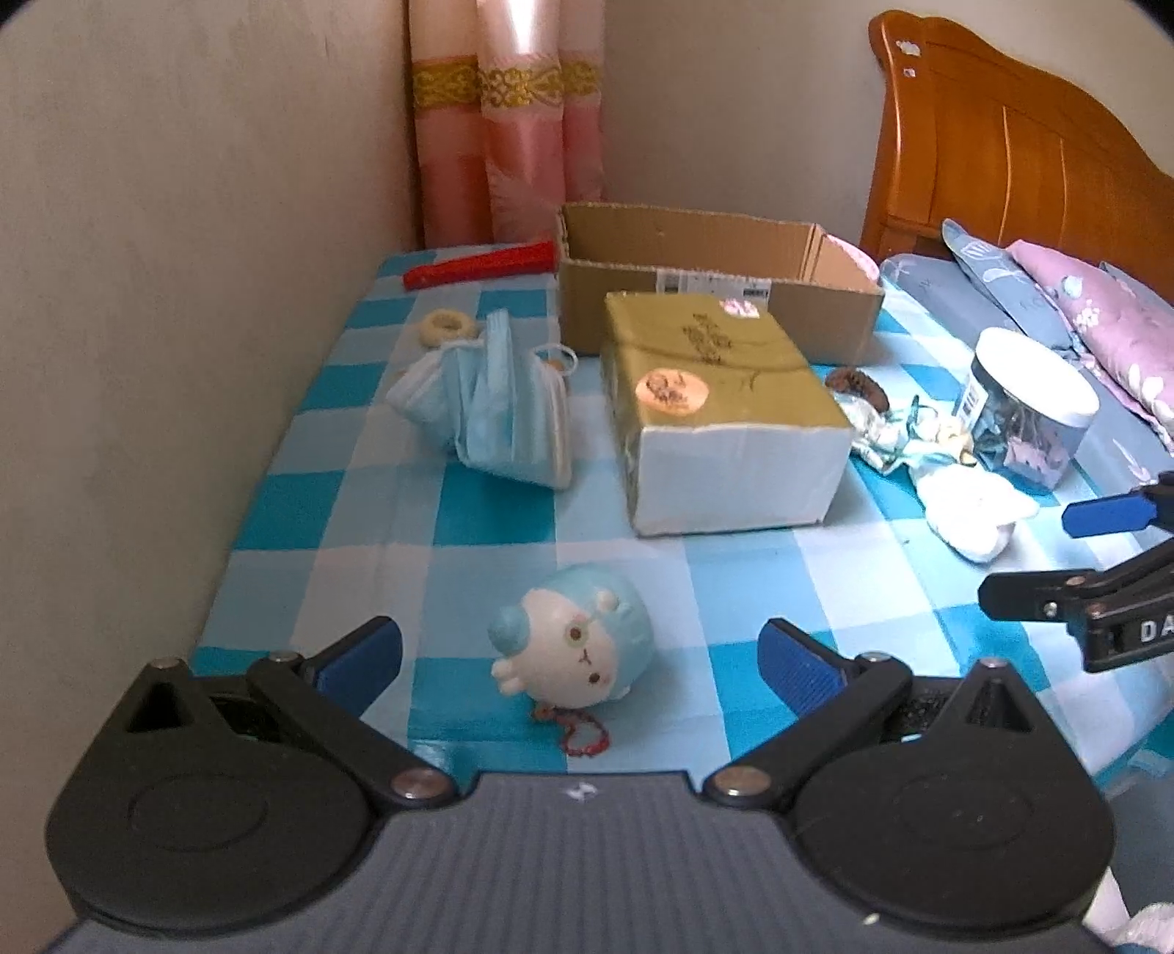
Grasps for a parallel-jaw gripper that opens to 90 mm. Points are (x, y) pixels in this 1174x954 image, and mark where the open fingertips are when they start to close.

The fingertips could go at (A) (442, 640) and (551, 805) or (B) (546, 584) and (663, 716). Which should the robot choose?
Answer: B

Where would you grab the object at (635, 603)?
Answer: [[445, 688], [694, 638]]

